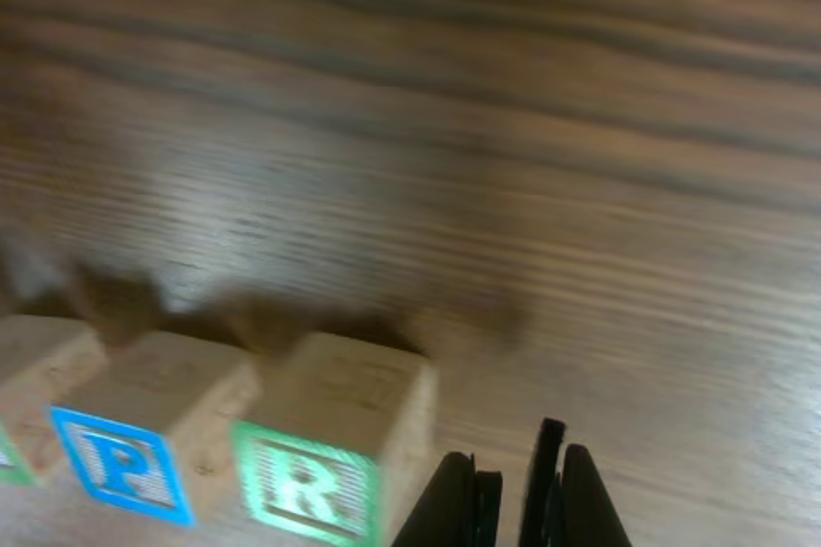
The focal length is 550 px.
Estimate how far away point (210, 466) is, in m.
0.13
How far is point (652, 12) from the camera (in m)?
0.08
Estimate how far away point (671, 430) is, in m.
0.11
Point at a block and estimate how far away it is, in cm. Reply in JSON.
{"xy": [332, 437], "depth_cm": 10.1}
